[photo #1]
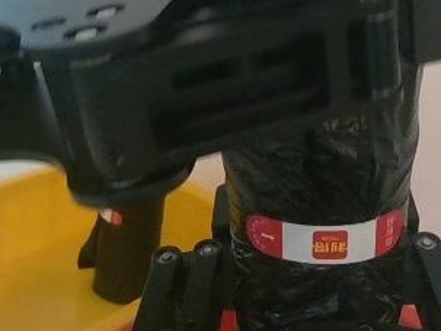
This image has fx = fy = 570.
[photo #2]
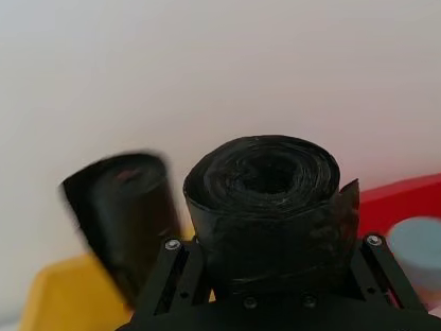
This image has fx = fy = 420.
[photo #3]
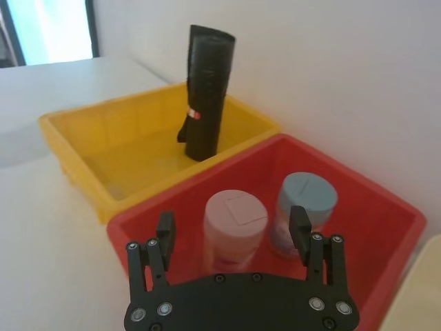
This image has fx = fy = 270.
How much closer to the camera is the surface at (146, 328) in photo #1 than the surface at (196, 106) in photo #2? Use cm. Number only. 17.9
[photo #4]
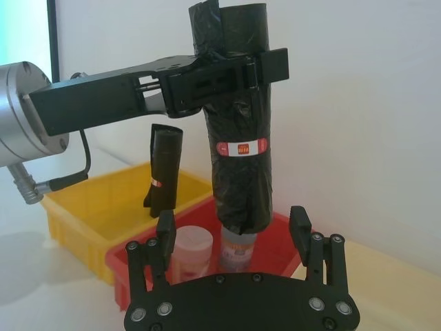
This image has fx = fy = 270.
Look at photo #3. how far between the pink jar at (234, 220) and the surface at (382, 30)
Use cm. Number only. 23.2
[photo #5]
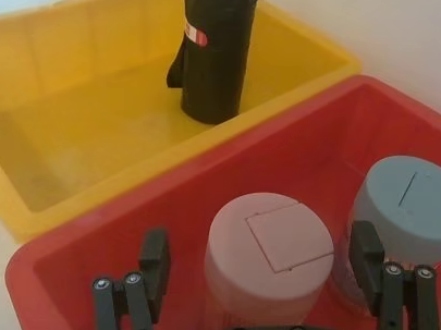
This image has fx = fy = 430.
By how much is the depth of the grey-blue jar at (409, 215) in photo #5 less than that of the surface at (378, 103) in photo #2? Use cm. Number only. 18.5
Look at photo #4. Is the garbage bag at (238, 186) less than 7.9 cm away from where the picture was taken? Nope
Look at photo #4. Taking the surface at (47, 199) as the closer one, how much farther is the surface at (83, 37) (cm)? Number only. 32.9
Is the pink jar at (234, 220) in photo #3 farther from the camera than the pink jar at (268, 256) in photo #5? Yep
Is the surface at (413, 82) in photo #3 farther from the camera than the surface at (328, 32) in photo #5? Nope
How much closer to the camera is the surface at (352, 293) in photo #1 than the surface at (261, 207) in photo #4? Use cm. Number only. 6.6
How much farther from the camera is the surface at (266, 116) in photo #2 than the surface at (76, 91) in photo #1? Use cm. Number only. 25.1
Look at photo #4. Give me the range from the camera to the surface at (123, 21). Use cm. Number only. 60.0
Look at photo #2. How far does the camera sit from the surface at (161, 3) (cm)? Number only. 27.4
